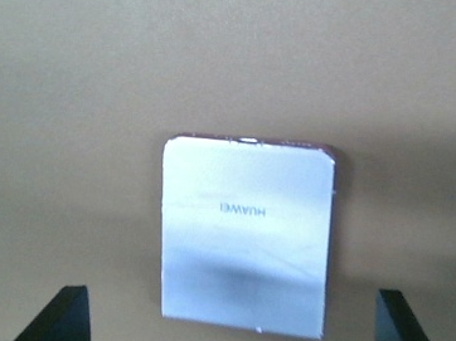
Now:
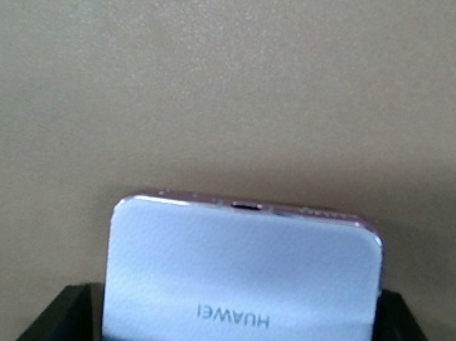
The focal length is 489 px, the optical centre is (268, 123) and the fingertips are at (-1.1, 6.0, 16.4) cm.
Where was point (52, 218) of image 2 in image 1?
[123, 155]
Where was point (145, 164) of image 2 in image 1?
[183, 117]
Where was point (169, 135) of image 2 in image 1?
[198, 97]
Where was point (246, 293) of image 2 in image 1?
[249, 195]
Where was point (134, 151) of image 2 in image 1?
[175, 109]
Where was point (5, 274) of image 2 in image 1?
[97, 192]
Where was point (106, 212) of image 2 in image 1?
[160, 149]
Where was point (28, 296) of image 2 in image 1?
[113, 206]
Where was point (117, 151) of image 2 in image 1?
[163, 109]
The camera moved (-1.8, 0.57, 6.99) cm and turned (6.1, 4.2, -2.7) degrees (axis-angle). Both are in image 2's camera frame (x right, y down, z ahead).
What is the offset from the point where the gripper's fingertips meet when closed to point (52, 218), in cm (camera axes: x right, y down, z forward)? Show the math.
In image 1: (123, 155)
Lens distortion: small, but the parallax is too slight for a reliable depth
Depth by eye ≈ 14.8 cm
Right of the camera = (x - centre x) × depth / focal length = (52 - 268) × 14.8 / 489 = -6.5 cm
Down from the camera = (y - centre y) × depth / focal length = (218 - 123) × 14.8 / 489 = 2.9 cm
Offset = (right, down, depth) - fingertips = (-6.5, 2.9, 14.8) - (-1.1, 6.0, 16.4) = (-5.4, -3.1, -1.6) cm
Between the fingers? no
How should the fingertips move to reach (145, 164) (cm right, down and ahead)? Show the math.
In image 1: (183, 117)
Lens distortion: small
With the camera's turn undone = (183, 117) rotated by (-6.1, -4.2, 2.7) degrees = (144, 165)
Disparity in x = 144 - 145 = -1 px, too small to triangulate
Depth by eye ≈ 14.6 cm
Right of the camera = (x - centre x) × depth / focal length = (145 - 268) × 14.6 / 489 = -3.7 cm
Down from the camera = (y - centre y) × depth / focal length = (164 - 123) × 14.6 / 489 = 1.2 cm
Offset = (right, down, depth) - fingertips = (-3.7, 1.2, 14.6) - (-1.1, 6.0, 16.4) = (-2.6, -4.8, -1.8) cm
Between the fingers? no
